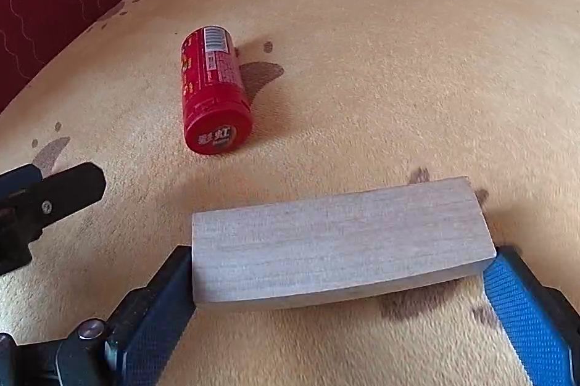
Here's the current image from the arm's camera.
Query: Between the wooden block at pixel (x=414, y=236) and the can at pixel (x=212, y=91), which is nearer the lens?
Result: The wooden block.
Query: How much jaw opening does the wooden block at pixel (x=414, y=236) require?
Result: 3.1 centimeters.
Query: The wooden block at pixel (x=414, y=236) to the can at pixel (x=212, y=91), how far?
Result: 11.6 centimeters.
